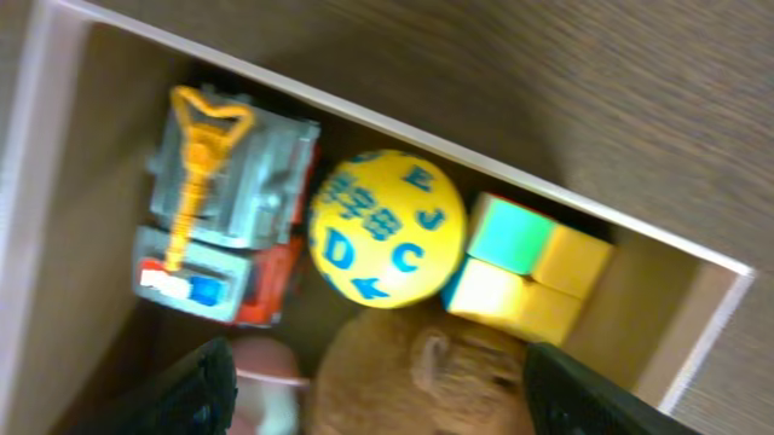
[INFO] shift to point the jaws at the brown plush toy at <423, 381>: right by 15 mm and down by 42 mm
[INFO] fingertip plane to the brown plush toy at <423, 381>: 32 mm
